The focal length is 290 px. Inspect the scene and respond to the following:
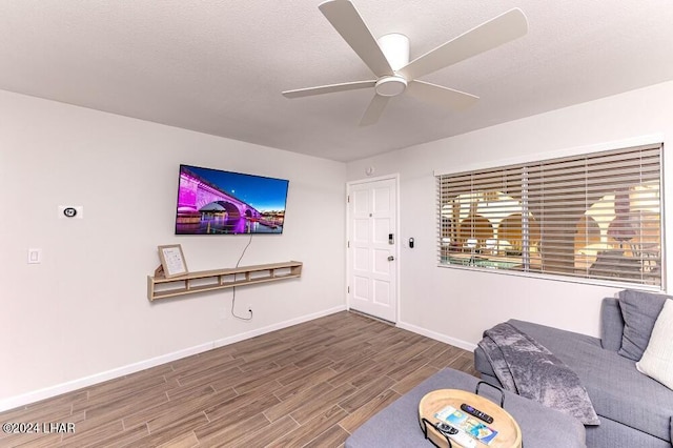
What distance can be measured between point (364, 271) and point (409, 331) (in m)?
1.11

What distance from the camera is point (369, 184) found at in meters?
4.41

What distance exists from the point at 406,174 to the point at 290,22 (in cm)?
267

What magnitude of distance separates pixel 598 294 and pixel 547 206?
2.77 feet

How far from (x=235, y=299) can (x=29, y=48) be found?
2711mm

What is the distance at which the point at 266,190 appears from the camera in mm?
3645

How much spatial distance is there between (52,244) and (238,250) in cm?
164

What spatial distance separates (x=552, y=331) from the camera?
246 centimetres

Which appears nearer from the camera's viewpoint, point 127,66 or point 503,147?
point 127,66

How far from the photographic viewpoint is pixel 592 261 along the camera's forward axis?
246 centimetres

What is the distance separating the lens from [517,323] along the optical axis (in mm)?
2650

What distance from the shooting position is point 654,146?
221cm

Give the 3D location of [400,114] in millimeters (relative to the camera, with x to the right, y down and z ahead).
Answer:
(600, -1036, 2705)

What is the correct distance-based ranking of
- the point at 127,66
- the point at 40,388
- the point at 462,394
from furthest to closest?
the point at 40,388 → the point at 127,66 → the point at 462,394

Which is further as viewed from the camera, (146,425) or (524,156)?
(524,156)

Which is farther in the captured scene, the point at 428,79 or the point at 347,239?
the point at 347,239

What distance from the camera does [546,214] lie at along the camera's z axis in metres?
2.71

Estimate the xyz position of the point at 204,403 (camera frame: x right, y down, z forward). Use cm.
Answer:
(-106, 143, 229)

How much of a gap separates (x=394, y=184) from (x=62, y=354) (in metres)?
3.91

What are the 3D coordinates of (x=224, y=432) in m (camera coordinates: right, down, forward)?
(-0.77, 1.43, 1.97)

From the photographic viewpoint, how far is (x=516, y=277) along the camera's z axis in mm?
2881

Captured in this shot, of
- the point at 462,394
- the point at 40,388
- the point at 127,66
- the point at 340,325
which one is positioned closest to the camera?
the point at 462,394

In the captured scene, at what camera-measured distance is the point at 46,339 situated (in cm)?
240
